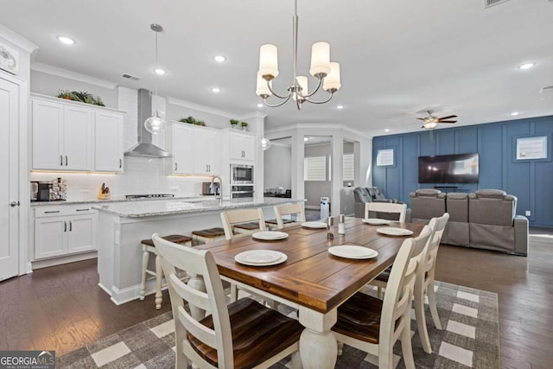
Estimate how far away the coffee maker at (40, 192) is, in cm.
368.9
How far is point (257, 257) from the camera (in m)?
1.35
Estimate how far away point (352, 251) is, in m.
1.46
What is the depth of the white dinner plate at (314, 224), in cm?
227.7
